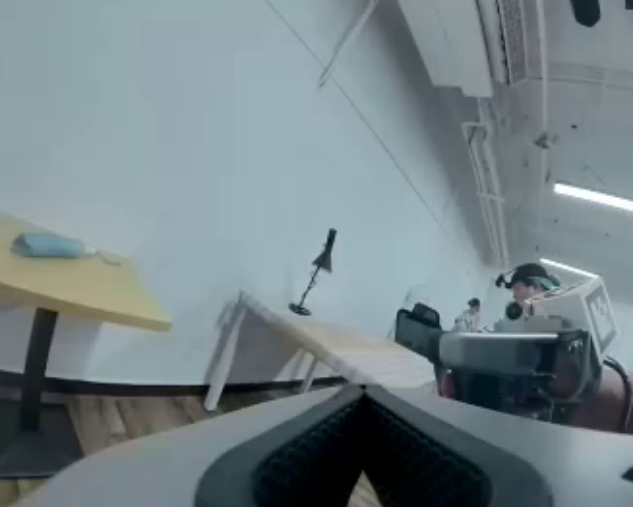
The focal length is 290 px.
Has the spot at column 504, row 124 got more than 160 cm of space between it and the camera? yes
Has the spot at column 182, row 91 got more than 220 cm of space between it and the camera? no
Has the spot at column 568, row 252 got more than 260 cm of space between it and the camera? yes
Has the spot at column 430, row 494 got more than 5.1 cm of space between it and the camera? yes
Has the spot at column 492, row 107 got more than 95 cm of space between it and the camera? yes
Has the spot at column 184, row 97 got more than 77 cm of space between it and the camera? yes
